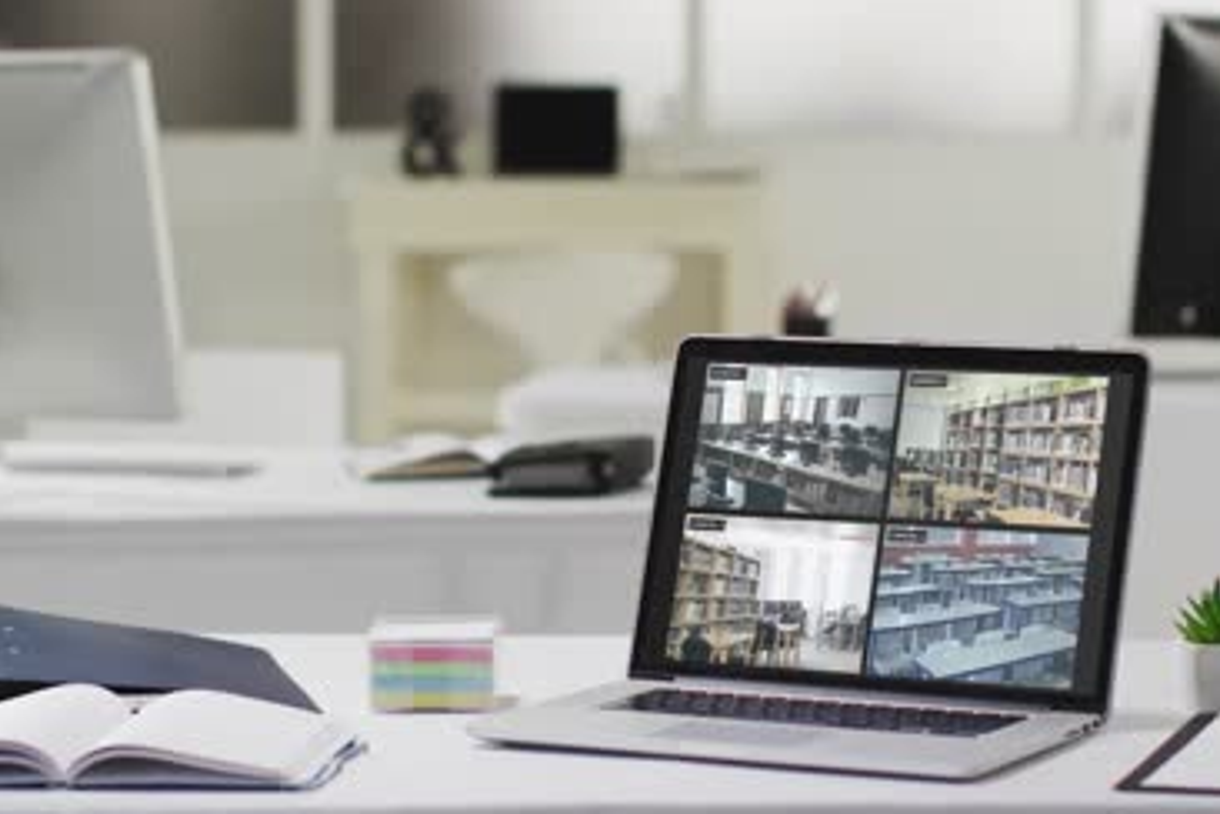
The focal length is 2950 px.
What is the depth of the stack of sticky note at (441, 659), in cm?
212.5
